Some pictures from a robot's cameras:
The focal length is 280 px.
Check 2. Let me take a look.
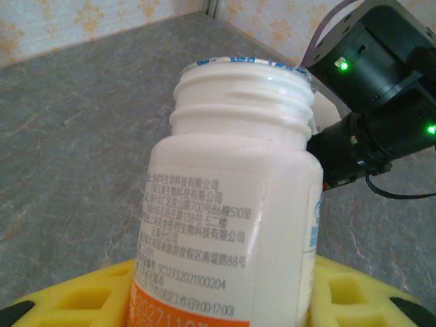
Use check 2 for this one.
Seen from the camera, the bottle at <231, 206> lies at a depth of 2in.
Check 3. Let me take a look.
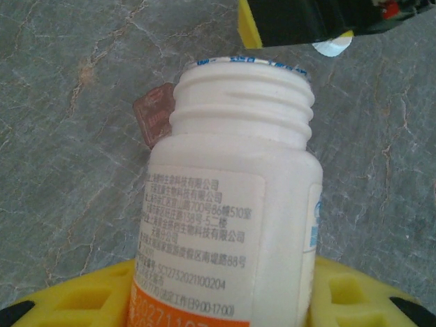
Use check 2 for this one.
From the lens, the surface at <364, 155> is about 10in away.
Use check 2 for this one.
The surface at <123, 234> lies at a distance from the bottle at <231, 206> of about 11in.
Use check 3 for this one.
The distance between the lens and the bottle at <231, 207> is 2in.
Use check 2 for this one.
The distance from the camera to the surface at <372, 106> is 8in.
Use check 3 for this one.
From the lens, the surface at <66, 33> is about 8in away.
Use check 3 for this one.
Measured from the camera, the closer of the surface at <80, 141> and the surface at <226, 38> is the surface at <80, 141>.
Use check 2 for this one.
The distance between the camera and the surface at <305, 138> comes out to 3in.
